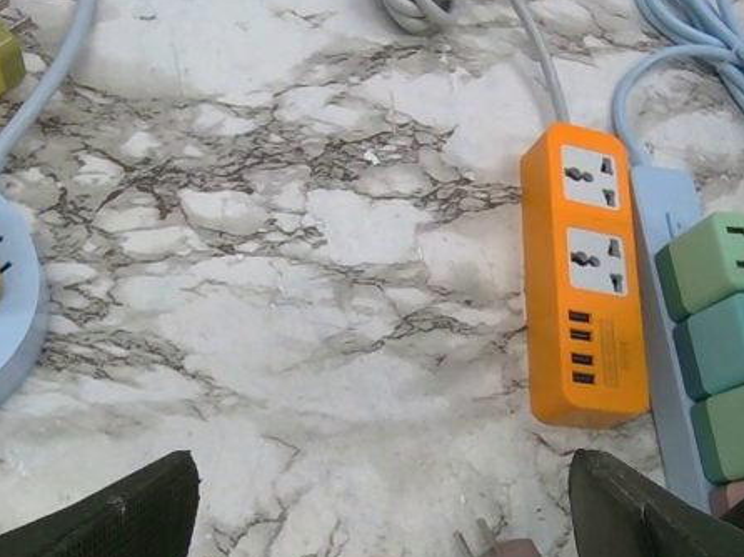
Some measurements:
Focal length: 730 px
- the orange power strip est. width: 6 cm
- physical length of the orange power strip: 16 cm
